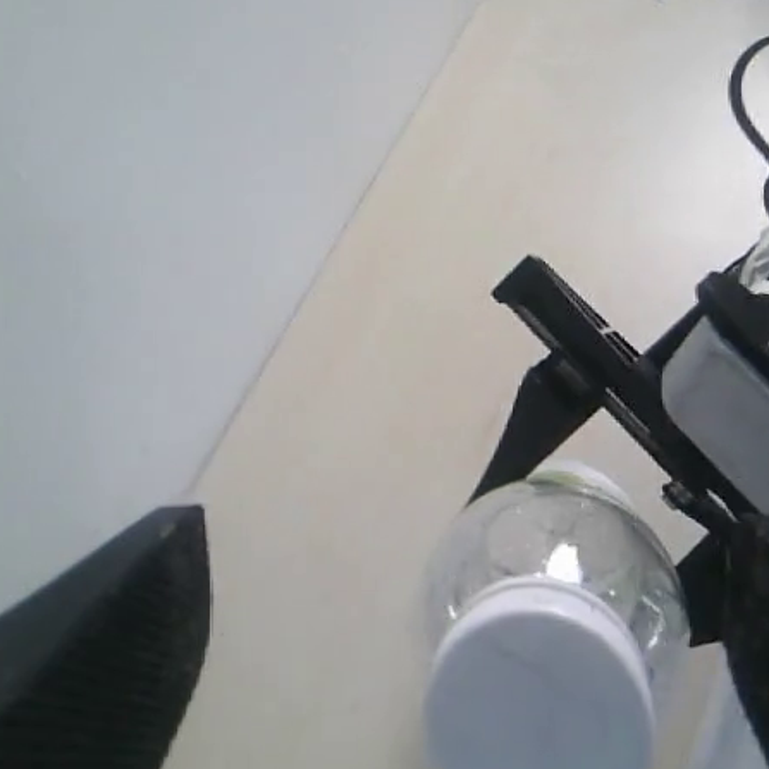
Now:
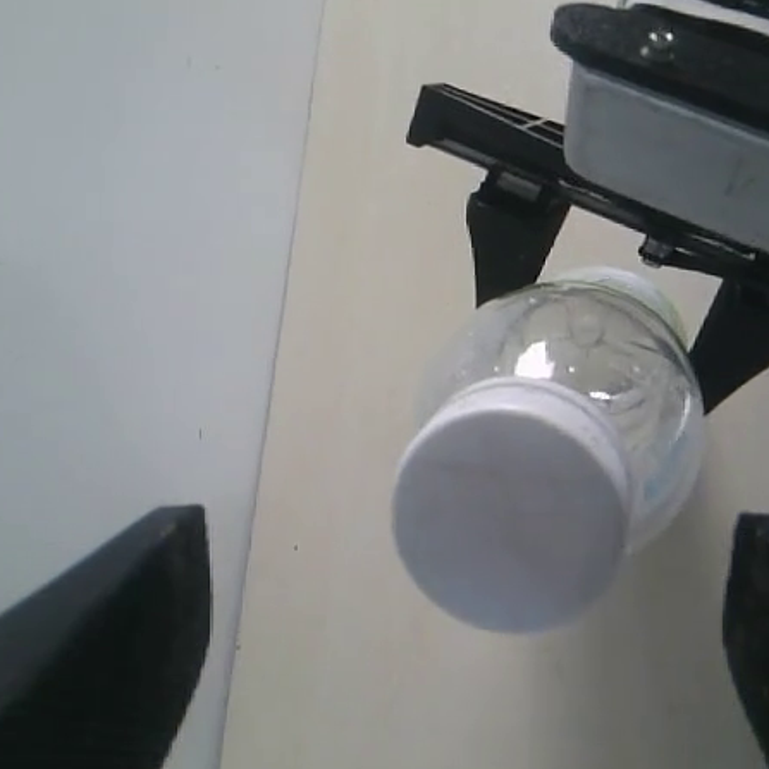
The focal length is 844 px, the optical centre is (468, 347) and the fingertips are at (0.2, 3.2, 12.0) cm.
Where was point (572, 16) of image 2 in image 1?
[720, 285]
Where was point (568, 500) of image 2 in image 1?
[604, 716]
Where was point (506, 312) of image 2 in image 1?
[544, 502]
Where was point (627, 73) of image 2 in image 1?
[752, 356]
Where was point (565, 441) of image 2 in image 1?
[616, 663]
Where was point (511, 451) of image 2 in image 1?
[563, 653]
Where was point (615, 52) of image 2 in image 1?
[748, 334]
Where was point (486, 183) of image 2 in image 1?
[545, 362]
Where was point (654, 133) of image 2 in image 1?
[755, 417]
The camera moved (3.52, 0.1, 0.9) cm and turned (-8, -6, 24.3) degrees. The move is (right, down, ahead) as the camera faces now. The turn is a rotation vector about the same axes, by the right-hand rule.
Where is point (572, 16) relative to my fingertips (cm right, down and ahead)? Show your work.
In image 1: (720, 285)
Lens distortion: small
With the camera's turn undone = (720, 285) rotated by (8, 6, -24.3) degrees = (749, 38)
Disparity in x = 749 - 572 = 177 px
Pixels from centre = 749 - 468 = 281 px
Depth = (focal length * move right - pixels from centre * move ahead) / disparity = (844 * 3.52 - 281 * 0.9) / 177 = (2970.88 - 252.9) / 177 = 2717.98 / 177 = 15.4 cm
Right of the camera = (x - centre x) * depth / focal length = (572 - 468) * 15.4 / 844 = 1.9 cm
Down from the camera = (y - centre y) * depth / focal length = (16 - 347) * 15.4 / 844 = -6.0 cm
From the fingertips = (right, down, depth) - fingertips = (1.9, -6.0, 15.4) - (0.2, 3.2, 12.0) = (1.7, -9.2, 3.4) cm
If I closed now, would that point be between the fingertips? no
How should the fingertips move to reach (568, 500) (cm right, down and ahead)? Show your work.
In image 1: (604, 716)
Lens distortion: small
With the camera's turn undone = (604, 716) rotated by (8, 6, -24.3) degrees = (801, 491)
Disparity in x = 801 - 568 = 233 px
Pixels from centre = 801 - 468 = 333 px
Depth = (focal length * move right - pixels from centre * move ahead) / disparity = (844 * 3.52 - 333 * 0.9) / 233 = (2970.88 - 299.7) / 233 = 2671.18 / 233 = 11.5 cm
Right of the camera = (x - centre x) * depth / focal length = (568 - 468) * 11.5 / 844 = 1.4 cm
Down from the camera = (y - centre y) * depth / focal length = (500 - 347) * 11.5 / 844 = 2.1 cm
From the fingertips = (right, down, depth) - fingertips = (1.4, 2.1, 11.5) - (0.2, 3.2, 12.0) = (1.2, -1.1, -0.5) cm
If I closed now, would that point be between the fingertips? maybe
